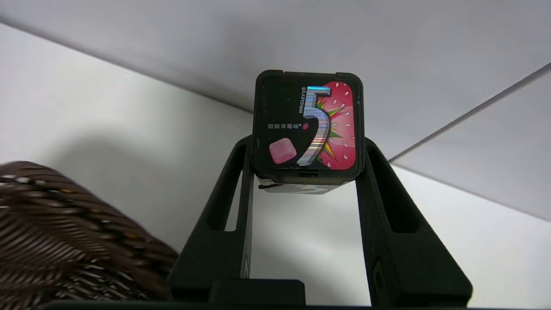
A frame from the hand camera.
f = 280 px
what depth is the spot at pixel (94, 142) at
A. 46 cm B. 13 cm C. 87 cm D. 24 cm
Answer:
D. 24 cm
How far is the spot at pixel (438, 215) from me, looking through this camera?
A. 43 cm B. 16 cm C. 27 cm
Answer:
C. 27 cm
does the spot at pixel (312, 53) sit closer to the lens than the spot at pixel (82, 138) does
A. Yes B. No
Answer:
A. Yes
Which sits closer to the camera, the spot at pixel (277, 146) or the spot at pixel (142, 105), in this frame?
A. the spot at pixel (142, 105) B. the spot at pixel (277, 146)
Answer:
B. the spot at pixel (277, 146)
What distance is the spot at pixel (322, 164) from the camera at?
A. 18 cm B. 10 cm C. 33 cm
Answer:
B. 10 cm
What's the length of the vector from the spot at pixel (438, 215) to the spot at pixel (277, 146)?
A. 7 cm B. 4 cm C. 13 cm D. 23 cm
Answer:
D. 23 cm
